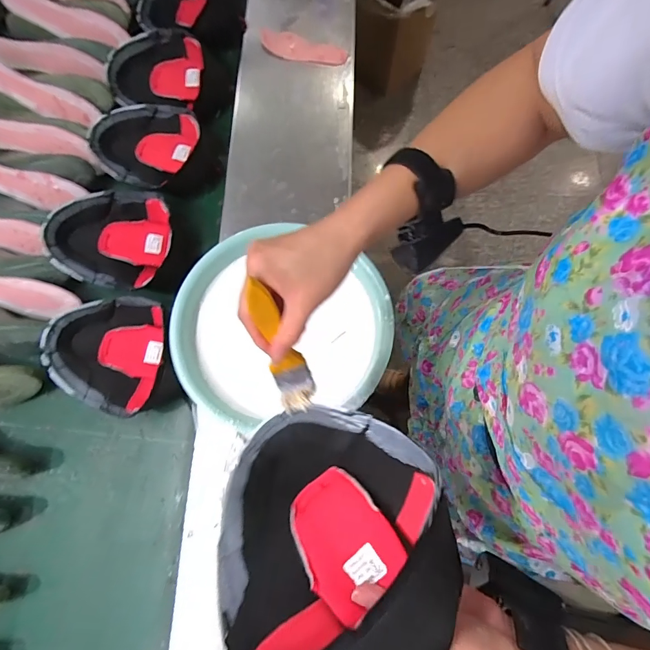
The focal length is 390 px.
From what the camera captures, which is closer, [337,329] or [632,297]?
[632,297]

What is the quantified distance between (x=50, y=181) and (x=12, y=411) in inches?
15.71

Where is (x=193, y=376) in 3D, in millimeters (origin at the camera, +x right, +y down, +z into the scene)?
(-182, 71, 537)

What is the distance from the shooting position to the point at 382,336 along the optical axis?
553 millimetres

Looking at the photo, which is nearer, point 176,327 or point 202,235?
point 176,327

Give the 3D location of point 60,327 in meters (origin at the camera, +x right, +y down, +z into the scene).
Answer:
(-0.430, 0.004, 0.630)

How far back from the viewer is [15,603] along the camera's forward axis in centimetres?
58.9

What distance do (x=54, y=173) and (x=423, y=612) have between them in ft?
2.708

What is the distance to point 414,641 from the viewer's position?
0.237m

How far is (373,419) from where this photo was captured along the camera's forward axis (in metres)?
0.328

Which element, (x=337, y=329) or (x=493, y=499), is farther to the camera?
(x=337, y=329)

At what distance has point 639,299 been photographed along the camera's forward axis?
0.173 m

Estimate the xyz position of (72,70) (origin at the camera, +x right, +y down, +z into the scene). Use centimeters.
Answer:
(-50.2, -50.6, 76.9)

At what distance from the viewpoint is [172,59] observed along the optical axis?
78.5 cm

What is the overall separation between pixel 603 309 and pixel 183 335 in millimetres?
495

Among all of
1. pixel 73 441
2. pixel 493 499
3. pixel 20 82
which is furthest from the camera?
pixel 20 82

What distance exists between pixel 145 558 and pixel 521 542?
0.534m

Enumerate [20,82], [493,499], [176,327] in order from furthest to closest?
[20,82] > [176,327] > [493,499]

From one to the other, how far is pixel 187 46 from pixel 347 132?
355mm

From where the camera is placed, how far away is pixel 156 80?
0.763 meters

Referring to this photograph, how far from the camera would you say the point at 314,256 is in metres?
0.293

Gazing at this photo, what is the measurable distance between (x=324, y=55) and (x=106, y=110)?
0.451m

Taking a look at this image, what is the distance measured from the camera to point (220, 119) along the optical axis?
2.639ft
